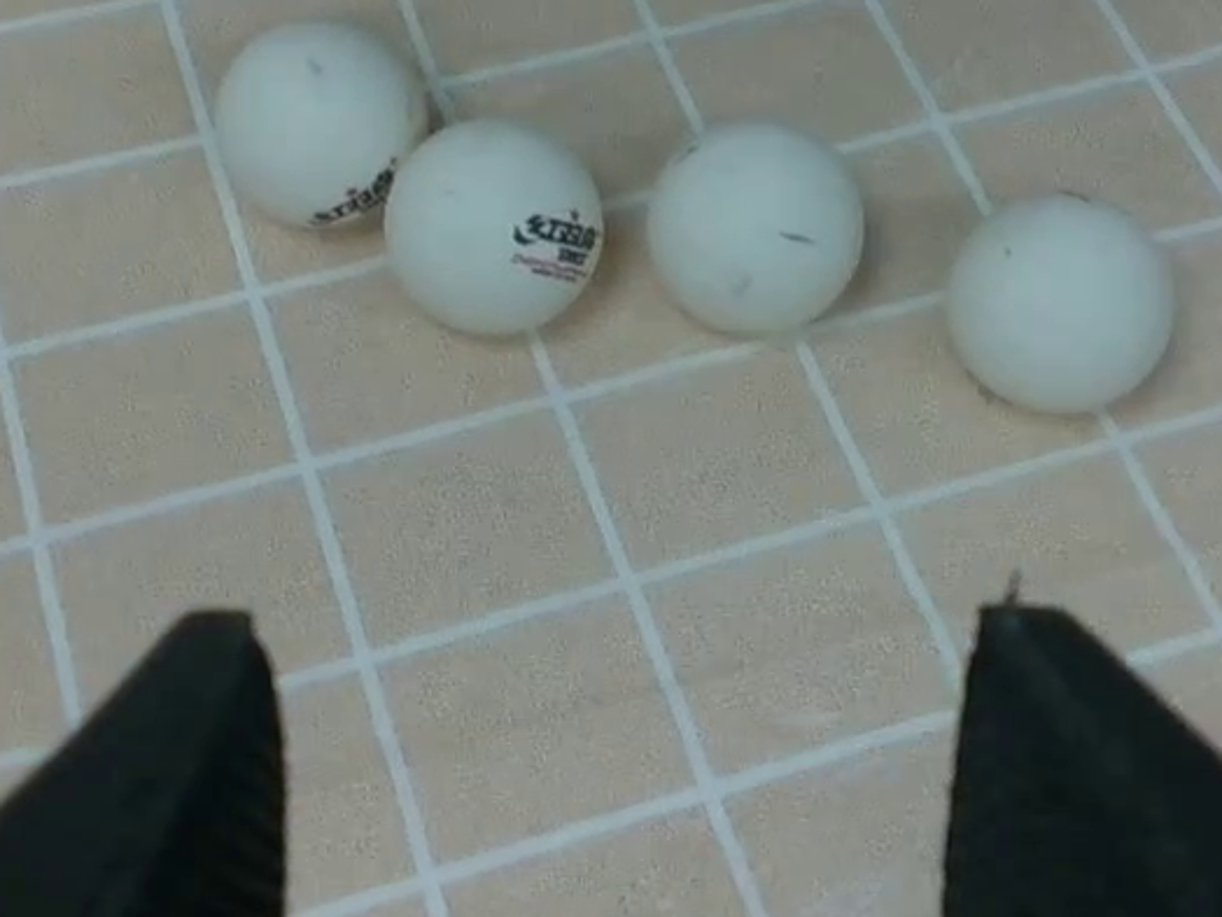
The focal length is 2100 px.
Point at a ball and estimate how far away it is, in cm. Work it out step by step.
Position in the image: (1059, 306)
Endpoints: (945, 304), (1174, 304)
Size in pixels = 1174 - 945 = 229 px
True size ≈ 3.9 cm
Depth = focal length × true size / size in pixels = 2100 × 3.9 / 229 = 35.8 cm
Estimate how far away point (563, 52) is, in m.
0.436
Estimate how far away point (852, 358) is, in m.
0.396
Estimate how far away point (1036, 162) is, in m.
0.425
